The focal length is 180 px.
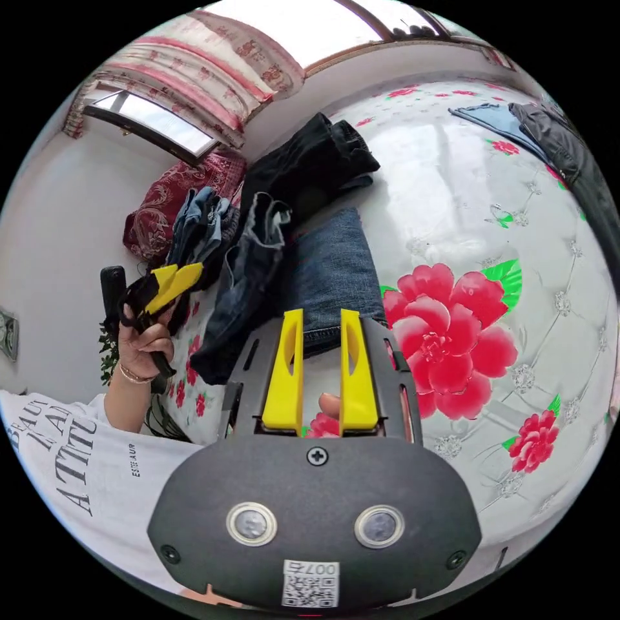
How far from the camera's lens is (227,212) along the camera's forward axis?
1.914 feet

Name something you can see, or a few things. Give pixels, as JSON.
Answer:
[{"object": "dark red patterned pillow", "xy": [162, 208]}]

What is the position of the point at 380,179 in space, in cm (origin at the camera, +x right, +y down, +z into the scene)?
(15.8, -31.2, 33.1)

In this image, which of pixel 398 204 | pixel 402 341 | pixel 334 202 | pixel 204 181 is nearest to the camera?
pixel 402 341

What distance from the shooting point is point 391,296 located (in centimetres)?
24.9

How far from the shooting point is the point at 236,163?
112.2cm

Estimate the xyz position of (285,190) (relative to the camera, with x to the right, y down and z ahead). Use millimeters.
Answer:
(-60, -283, 352)

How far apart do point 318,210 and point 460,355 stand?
1.423 feet

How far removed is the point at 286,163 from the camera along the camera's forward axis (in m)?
0.325

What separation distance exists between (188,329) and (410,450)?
96.5 centimetres

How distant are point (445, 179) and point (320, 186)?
266 millimetres

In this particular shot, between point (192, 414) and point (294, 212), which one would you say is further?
point (192, 414)

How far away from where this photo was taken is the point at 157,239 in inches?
31.02

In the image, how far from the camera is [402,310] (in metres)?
0.233

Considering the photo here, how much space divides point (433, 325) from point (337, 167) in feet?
1.126

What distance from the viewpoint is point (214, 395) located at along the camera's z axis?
0.470 meters

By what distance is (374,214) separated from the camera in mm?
312
